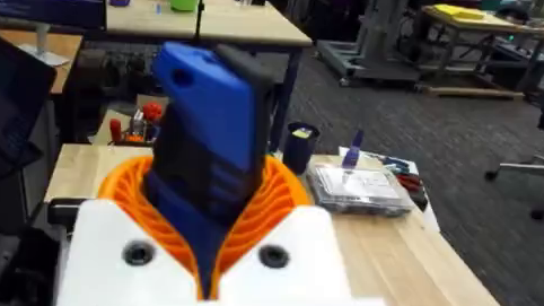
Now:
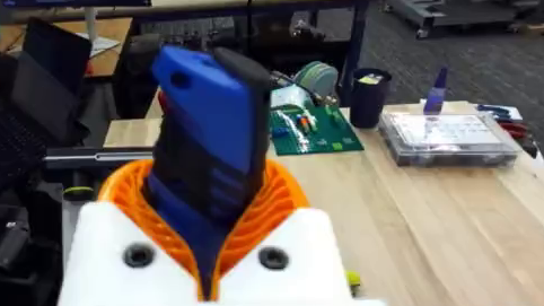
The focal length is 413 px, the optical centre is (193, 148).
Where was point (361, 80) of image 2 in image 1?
[294, 133]
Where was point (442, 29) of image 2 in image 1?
[361, 81]
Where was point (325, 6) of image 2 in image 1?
[264, 49]
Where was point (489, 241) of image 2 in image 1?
[385, 281]
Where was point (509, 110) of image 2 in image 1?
[409, 164]
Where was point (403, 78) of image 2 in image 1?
[325, 121]
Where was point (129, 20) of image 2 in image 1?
[79, 38]
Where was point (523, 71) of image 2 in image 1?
[422, 126]
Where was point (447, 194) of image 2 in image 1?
[356, 239]
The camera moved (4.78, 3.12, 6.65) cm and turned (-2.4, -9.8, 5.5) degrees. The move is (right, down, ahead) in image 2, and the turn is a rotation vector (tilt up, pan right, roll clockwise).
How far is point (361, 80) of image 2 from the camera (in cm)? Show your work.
In image 1: (294, 133)
Lens distortion: small
With the camera's turn undone = (294, 133) rotated by (2.4, 9.8, -5.5) degrees = (370, 100)
Shift in y = 100 − 80 = 20 px
Pixels from centre = 100 − 148 = -48 px
Depth = (focal length × move down − pixels from centre × move ahead) / shift = (413 × 3.12 − (-48) × 6.65) / 20 = (1288.56 − (-319.2)) / 20 = 1607.76 / 20 = 80.4 cm
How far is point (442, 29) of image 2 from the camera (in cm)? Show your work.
In image 1: (361, 81)
Lens distortion: small
With the camera's turn undone = (361, 81) rotated by (2.4, 9.8, -5.5) degrees = (443, 35)
Shift in y = 35 − 29 = 6 px, too small to triangulate
Depth ≈ 382.5 cm
